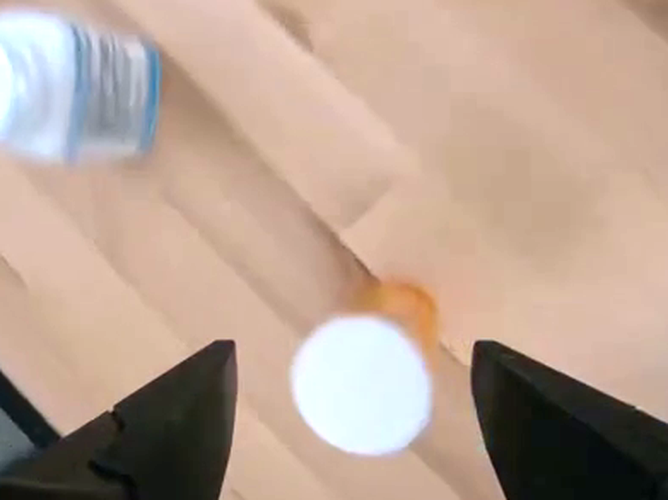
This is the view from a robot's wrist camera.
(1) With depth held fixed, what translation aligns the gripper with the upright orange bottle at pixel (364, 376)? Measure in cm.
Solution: right: 0.7 centimetres / down: 3.6 centimetres
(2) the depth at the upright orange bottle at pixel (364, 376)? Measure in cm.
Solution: 17.1 centimetres
